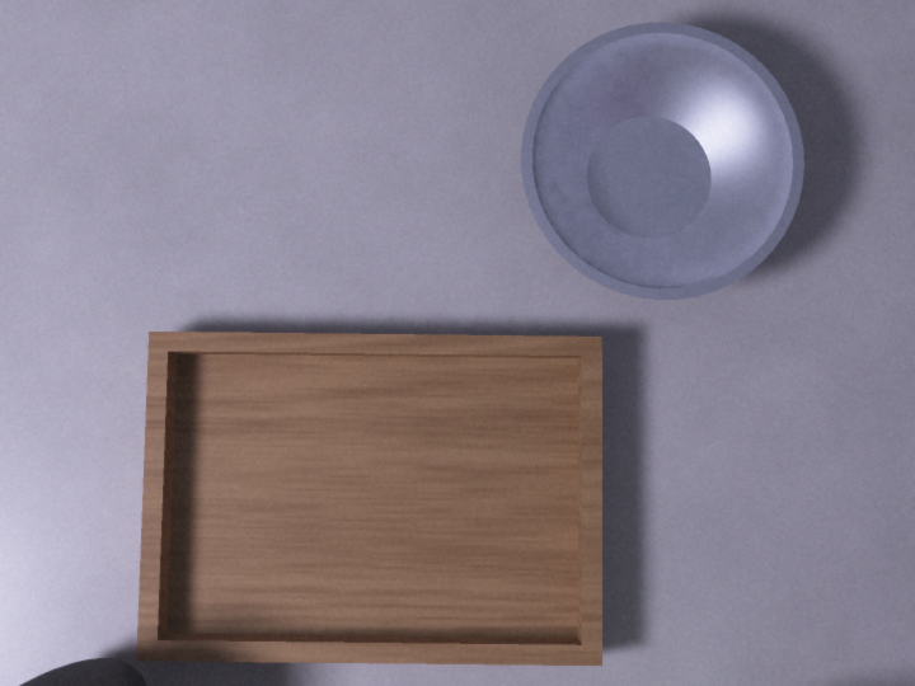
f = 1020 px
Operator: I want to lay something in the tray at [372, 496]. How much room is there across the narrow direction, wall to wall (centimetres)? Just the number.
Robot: 12
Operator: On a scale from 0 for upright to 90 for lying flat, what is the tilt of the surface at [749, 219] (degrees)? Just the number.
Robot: 44
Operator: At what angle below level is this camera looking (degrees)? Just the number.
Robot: 85
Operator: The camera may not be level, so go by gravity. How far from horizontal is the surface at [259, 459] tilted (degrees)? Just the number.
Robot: 0
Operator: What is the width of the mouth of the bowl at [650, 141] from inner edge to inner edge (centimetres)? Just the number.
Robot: 11
